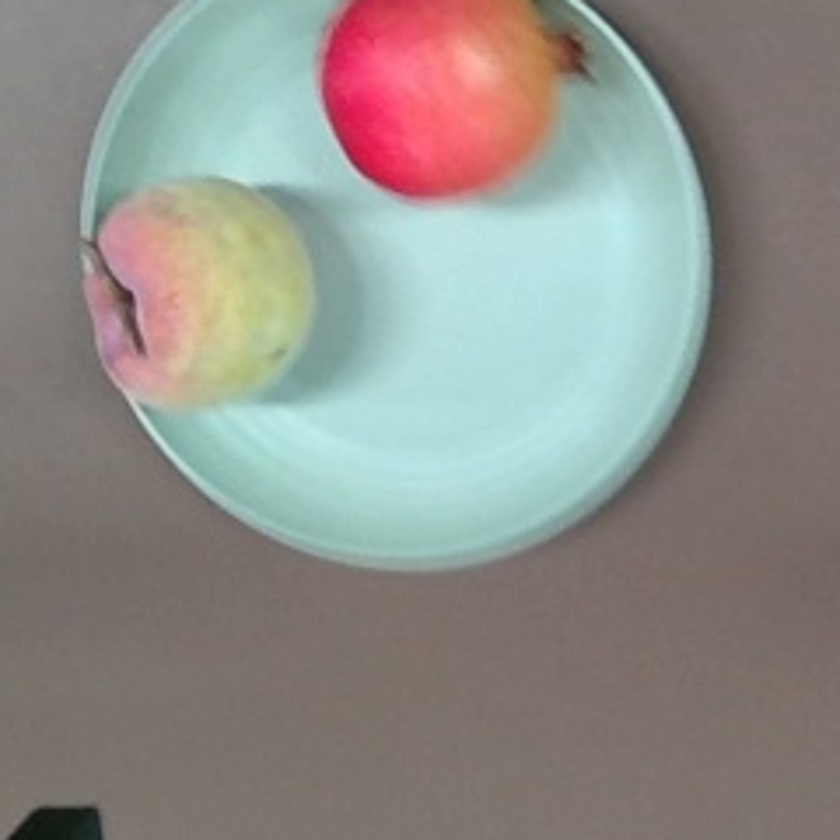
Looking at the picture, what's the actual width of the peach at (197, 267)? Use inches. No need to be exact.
3 in
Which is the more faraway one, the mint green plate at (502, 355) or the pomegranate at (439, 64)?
the mint green plate
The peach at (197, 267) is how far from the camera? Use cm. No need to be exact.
44 cm
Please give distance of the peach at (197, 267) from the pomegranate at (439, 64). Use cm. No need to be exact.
10 cm
